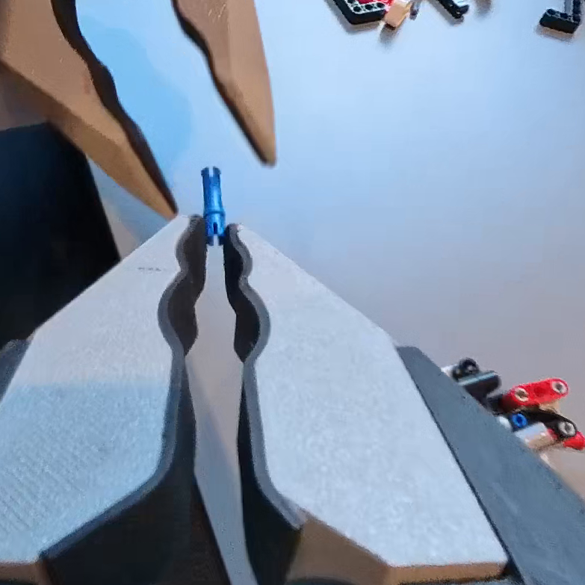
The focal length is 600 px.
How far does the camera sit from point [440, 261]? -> ~29.8 cm
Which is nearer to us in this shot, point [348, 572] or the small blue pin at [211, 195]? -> Point [348, 572]
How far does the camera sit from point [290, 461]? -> ~7.7 cm
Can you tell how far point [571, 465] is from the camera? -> ~26.0 cm
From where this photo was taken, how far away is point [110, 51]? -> ~32.3 cm
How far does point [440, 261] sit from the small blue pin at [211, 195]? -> ~17.2 cm
